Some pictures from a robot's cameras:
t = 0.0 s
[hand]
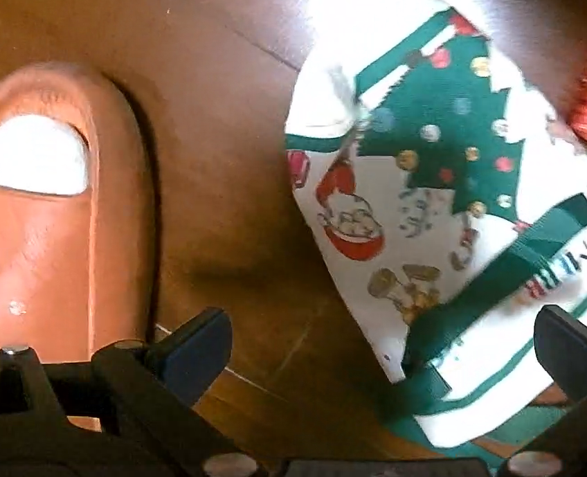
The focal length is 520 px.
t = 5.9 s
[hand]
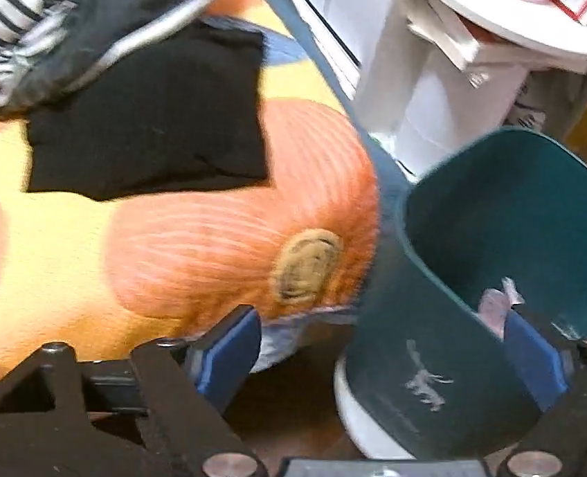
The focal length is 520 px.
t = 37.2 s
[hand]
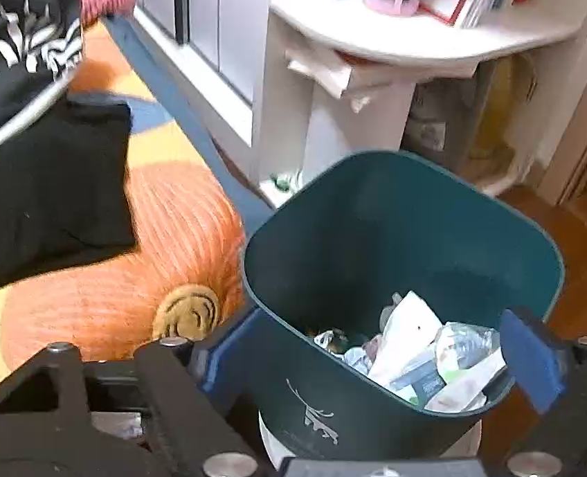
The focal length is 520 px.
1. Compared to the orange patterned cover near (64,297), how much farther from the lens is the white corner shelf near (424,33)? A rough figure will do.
299 millimeters
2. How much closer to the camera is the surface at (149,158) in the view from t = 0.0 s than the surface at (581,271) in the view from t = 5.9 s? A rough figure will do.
246 millimeters
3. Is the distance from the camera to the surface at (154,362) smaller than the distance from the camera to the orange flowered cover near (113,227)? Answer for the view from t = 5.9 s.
yep
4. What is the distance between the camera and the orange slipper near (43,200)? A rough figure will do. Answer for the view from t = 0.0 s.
187 millimeters
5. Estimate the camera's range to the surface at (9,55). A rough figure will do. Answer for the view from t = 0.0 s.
222 millimeters
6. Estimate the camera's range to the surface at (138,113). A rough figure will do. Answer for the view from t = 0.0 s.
221 millimeters
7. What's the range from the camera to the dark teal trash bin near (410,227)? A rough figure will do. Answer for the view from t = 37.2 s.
517 millimeters
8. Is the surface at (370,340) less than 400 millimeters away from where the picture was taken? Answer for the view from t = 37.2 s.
nope
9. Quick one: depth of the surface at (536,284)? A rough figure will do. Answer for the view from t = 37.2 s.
422 millimeters
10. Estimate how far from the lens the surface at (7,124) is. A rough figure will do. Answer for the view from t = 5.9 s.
437 millimeters
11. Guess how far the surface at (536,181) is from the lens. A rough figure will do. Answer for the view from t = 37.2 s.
1104 millimeters
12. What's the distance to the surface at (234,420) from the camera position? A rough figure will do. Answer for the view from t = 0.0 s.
274 millimeters
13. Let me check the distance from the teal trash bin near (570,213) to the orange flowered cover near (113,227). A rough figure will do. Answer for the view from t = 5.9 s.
421 millimeters
